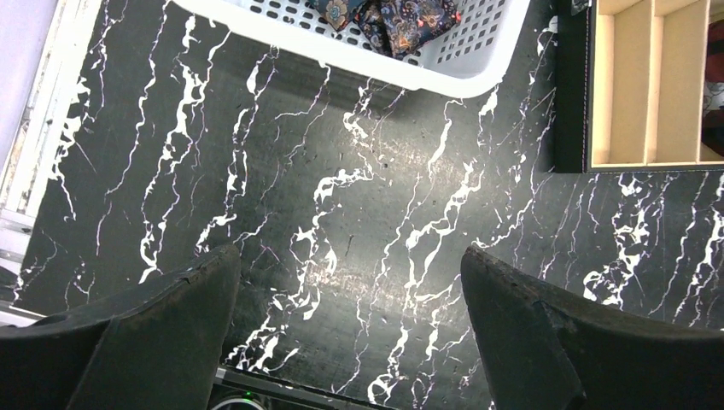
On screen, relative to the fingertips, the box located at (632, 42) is higher.
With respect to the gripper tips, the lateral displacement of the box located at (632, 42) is 0.283 m right.
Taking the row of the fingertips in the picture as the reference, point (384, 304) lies below it.
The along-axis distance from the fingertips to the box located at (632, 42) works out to 0.284 m.
